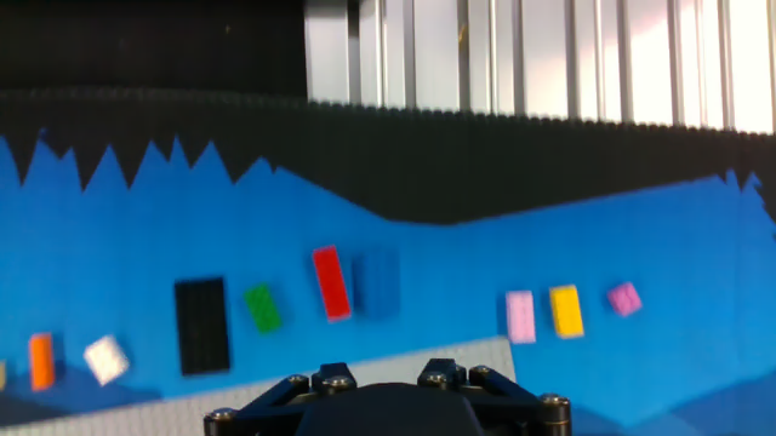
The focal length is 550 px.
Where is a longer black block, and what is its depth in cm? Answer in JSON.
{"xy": [203, 337], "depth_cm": 37.5}
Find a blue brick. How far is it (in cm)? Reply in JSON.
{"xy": [376, 265], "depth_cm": 39.0}
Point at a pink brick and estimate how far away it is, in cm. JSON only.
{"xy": [521, 325], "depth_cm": 38.7}
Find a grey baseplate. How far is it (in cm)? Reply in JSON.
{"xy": [165, 418], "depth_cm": 37.2}
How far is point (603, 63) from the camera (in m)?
0.408
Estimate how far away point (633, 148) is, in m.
0.408
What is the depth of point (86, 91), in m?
0.378
